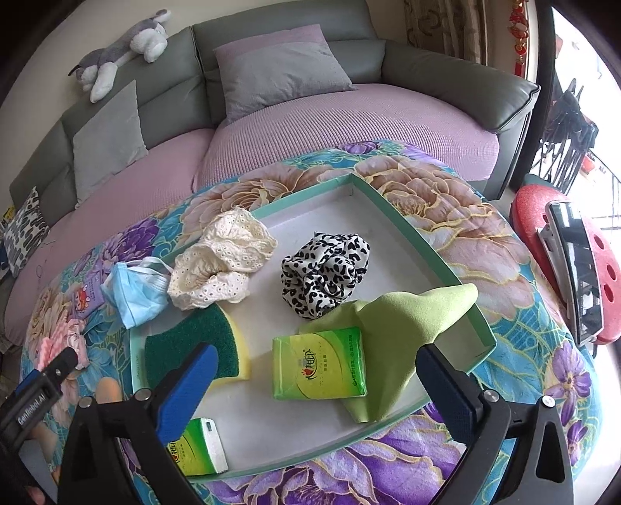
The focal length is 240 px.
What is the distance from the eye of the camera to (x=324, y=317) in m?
0.184

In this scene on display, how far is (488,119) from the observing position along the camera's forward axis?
1.370 ft

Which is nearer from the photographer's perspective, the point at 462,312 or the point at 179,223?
the point at 462,312

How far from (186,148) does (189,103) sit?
29.2cm

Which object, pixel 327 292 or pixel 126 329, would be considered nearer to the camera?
pixel 327 292

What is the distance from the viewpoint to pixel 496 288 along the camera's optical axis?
0.548 feet

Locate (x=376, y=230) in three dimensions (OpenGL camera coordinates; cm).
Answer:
(6.4, 4.5, -23.9)

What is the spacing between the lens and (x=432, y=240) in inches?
8.39

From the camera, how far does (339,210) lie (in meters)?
0.266

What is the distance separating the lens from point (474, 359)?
0.468 feet

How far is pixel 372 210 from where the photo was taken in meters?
0.248

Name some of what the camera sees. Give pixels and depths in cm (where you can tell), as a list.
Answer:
- leopard scrunchie (326,276): 19.1 cm
- green tissue pack (320,363): 14.9 cm
- red stool (543,217)
- green cloth (403,326): 13.4 cm
- sponge (191,343)
- green-rimmed tray (392,206)

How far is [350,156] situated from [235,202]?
188 millimetres

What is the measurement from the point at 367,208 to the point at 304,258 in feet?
0.366

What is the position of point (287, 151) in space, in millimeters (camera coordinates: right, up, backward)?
(-52, 235, -412)

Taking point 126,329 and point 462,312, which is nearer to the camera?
point 462,312

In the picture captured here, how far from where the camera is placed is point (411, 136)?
0.418 m

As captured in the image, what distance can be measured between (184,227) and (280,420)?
11.30 inches
